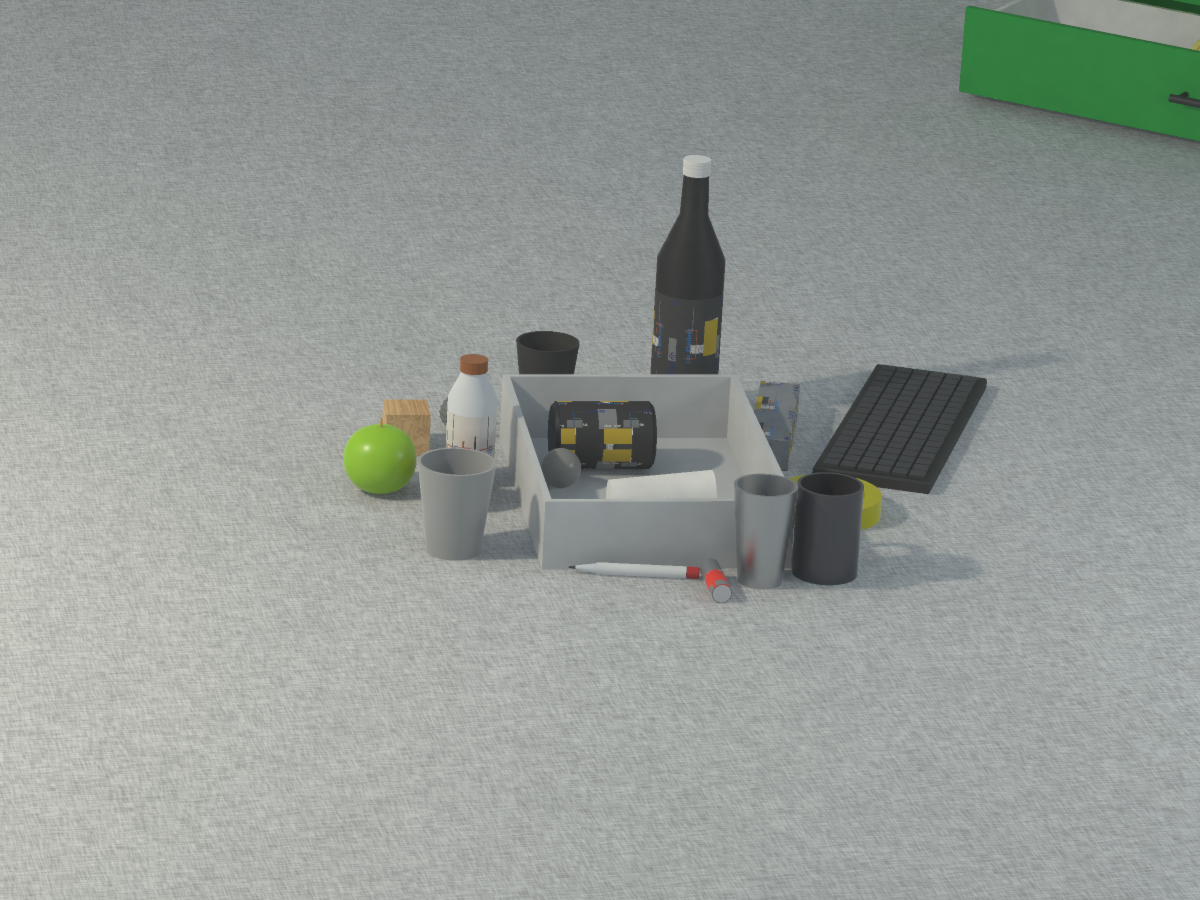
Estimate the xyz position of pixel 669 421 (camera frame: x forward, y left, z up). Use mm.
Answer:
(5184, -77, 31)

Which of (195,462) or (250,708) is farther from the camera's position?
(195,462)

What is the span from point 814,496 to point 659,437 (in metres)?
0.43

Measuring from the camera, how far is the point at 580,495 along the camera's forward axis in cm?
501.4

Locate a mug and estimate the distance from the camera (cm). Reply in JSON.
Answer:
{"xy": [827, 528], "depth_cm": 479.8}

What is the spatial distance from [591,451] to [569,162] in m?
1.16

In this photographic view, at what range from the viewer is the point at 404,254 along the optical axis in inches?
226.47

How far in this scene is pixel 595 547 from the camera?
15.813ft

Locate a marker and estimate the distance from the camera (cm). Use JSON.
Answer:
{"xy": [640, 570], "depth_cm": 480.9}

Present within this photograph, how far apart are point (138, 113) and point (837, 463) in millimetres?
1513

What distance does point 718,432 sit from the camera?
519.7cm

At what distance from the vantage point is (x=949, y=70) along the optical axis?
664.3cm

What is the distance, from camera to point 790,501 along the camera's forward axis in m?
4.77

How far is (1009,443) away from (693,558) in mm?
551

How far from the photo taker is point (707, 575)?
4.79 m

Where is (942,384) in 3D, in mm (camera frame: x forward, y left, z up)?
(5359, -391, 75)

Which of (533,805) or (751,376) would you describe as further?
(751,376)

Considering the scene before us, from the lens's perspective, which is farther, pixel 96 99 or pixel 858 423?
pixel 96 99

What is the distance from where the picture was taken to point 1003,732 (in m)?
4.49
